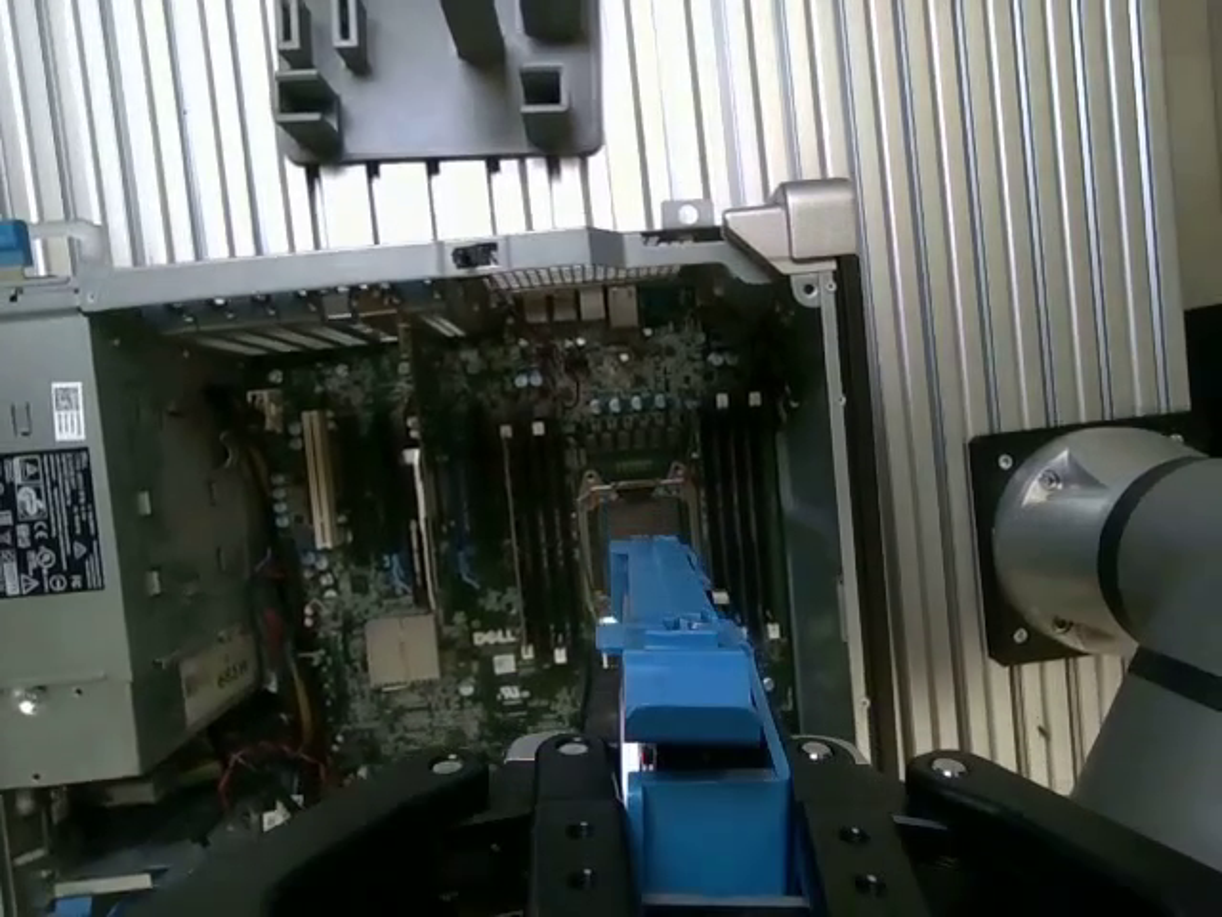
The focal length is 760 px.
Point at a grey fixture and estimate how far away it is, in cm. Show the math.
Location: (430, 79)
Endpoints: (277, 83), (602, 83)
Size in the image = 602 - 277 = 325 px
Actual size ~ 20.1 cm
Distance = focal length * actual size / size in the image = 760 * 20.1 / 325 = 47.0 cm
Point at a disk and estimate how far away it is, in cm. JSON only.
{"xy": [692, 755], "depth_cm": 11.0}
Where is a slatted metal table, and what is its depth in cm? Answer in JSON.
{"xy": [993, 213], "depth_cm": 51.4}
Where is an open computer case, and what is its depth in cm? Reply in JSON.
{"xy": [442, 258], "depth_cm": 33.1}
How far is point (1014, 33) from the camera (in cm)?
51.1
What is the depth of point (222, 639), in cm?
42.2
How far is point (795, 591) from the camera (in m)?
0.481
